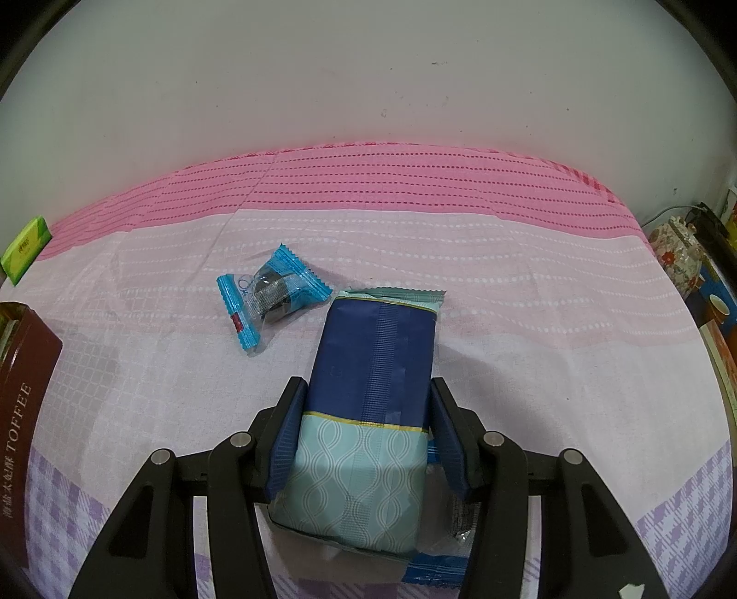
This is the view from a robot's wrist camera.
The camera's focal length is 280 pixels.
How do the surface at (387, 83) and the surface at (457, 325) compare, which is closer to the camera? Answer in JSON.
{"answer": "surface at (457, 325)"}
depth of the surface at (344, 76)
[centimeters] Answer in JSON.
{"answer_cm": 24.7}
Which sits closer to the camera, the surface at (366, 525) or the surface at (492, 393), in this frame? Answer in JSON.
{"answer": "surface at (366, 525)"}
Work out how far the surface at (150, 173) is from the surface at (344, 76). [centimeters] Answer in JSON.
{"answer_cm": 32.8}
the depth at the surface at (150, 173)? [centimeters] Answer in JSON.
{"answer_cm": 31.6}
